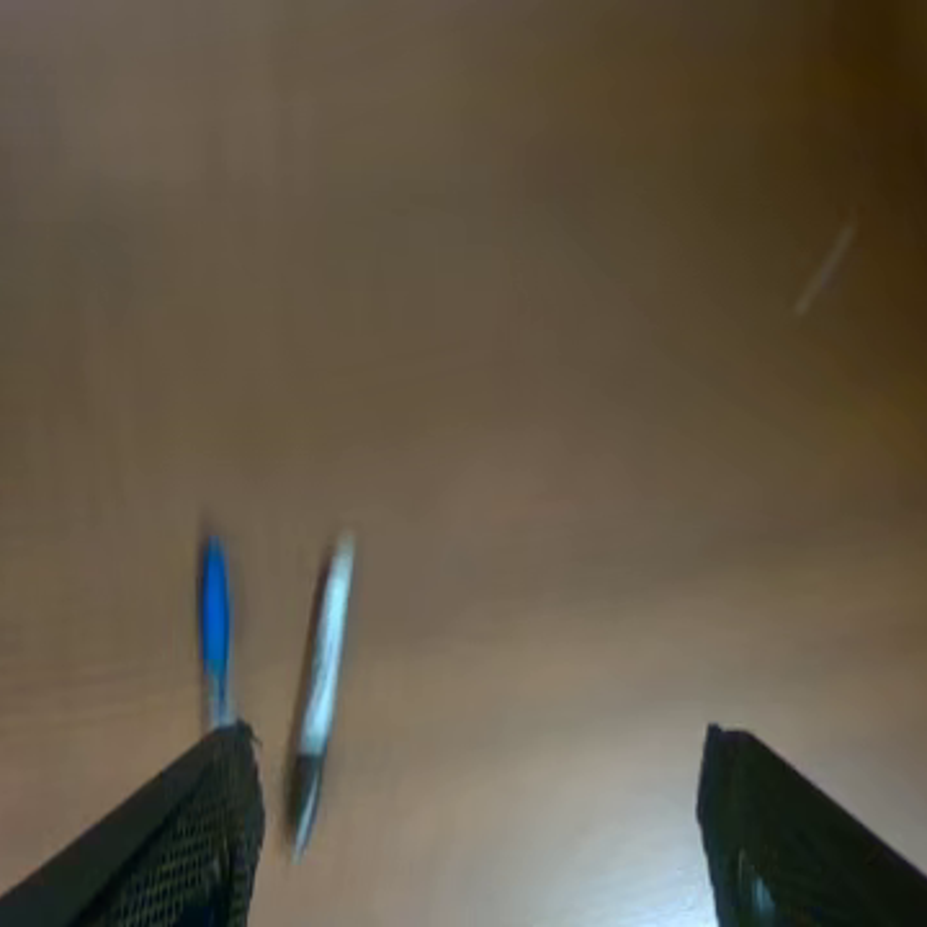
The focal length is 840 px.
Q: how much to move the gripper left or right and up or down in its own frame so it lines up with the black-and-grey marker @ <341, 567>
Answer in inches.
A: The gripper should go 2.9 in to the left and 5.9 in down.
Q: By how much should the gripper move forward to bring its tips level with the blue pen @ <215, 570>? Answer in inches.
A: About 10.8 in along the axis.
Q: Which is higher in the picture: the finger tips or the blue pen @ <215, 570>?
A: The blue pen @ <215, 570> is higher in the picture.
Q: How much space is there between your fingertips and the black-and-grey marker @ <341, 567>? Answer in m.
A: 0.330 m in a straight line.
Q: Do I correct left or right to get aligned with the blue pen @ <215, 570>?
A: From what I can see, left.
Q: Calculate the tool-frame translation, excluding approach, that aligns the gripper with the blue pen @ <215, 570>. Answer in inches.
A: The sideways and vertical offset from the gripper's axis to the blue pen @ <215, 570> is 5.2 in to the left and 5.7 in down.
